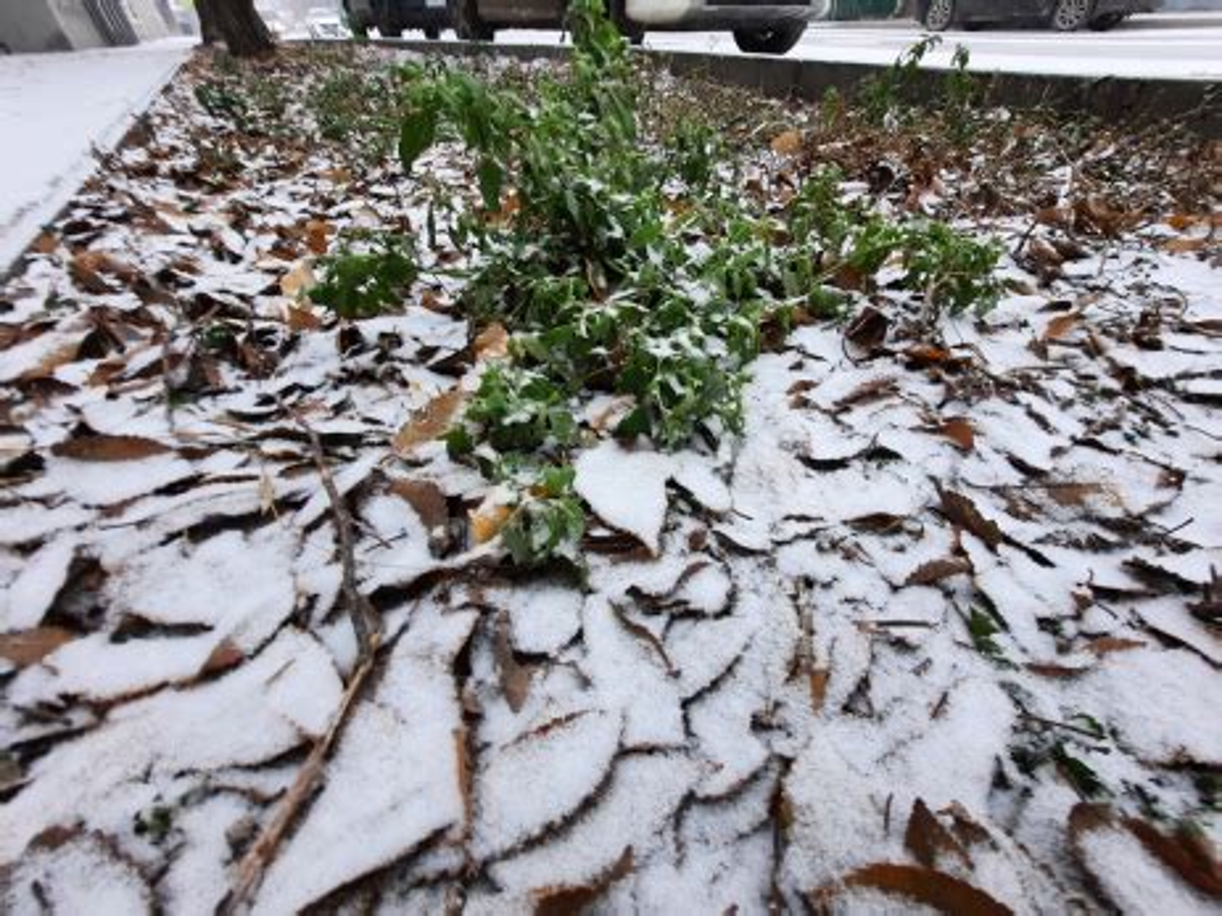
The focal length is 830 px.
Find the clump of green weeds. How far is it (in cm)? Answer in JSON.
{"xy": [365, 278], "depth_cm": 130.0}
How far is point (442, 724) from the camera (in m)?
0.782
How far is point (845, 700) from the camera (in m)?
0.807
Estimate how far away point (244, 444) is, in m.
1.099
